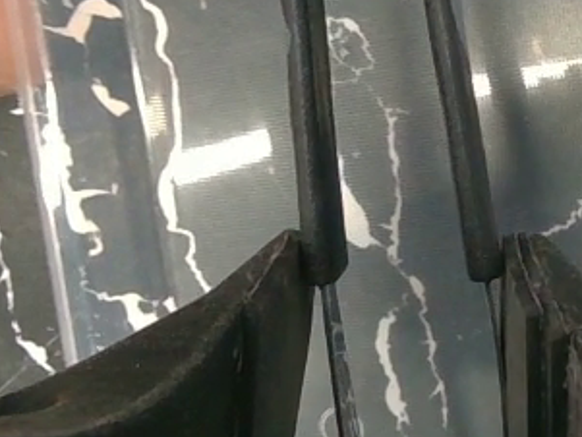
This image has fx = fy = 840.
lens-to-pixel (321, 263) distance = 14.7 cm
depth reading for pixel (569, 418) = 7.3 cm
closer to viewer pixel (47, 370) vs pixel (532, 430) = pixel (532, 430)
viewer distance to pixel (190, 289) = 21.4 cm
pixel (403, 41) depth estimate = 18.5 cm
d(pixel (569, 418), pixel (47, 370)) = 18.2 cm
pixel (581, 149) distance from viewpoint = 17.3 cm
